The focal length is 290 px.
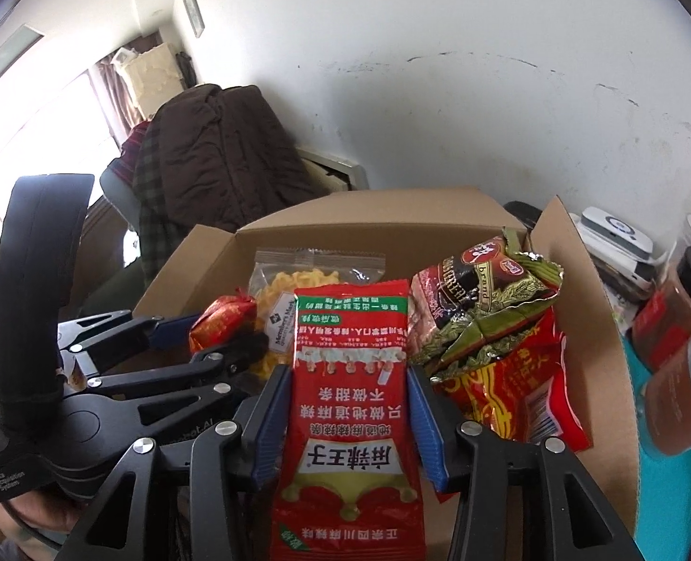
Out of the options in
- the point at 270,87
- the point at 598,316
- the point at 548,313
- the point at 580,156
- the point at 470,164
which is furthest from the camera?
the point at 270,87

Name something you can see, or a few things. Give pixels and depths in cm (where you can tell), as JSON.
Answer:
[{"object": "black-lidded jar", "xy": [687, 293]}, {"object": "red-and-gold packet", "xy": [512, 393], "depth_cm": 11.7}, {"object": "teal mat", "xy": [663, 492]}, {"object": "dark glossy foil cereal bag", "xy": [488, 303], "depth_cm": 10.4}]

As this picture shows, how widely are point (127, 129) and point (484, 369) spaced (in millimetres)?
3414

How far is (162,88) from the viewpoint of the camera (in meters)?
1.789

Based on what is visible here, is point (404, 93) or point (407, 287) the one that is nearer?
point (407, 287)

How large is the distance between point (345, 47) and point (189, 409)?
2.147 feet

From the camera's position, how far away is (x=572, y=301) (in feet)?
0.350

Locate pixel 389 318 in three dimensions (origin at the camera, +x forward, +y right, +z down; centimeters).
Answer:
(12.9, 1.9, 1.7)

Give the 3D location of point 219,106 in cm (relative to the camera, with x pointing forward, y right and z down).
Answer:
(55.4, -29.7, -41.3)

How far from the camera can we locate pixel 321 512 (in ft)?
0.260

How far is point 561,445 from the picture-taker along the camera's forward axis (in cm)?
5.7

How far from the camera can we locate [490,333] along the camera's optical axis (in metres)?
0.107

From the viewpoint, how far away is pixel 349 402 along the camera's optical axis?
0.349 ft

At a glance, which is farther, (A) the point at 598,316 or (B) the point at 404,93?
(B) the point at 404,93

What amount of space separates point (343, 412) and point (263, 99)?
718 millimetres

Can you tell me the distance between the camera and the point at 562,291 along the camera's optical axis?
11.7 cm

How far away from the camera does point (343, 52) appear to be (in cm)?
47.9

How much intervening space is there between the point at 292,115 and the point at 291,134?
10.0 cm
